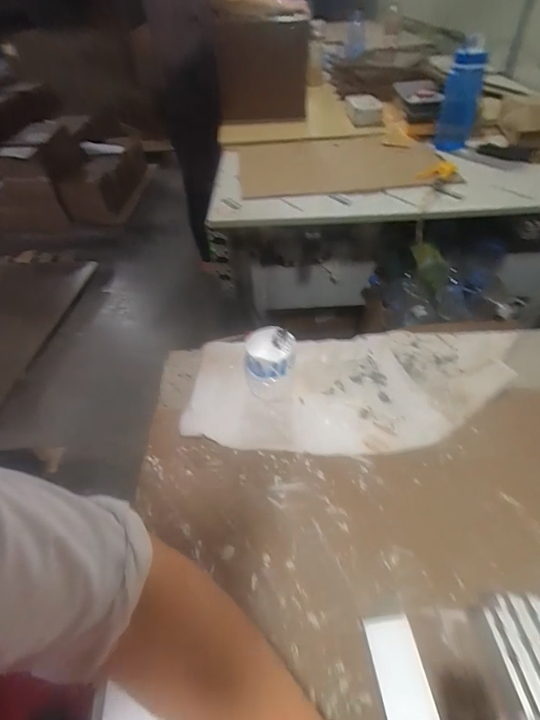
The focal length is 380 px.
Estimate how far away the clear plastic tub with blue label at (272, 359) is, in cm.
52.5
